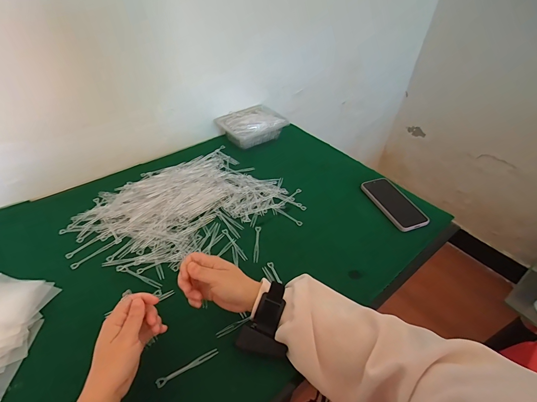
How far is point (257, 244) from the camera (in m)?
0.583
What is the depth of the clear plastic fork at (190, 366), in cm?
41.8
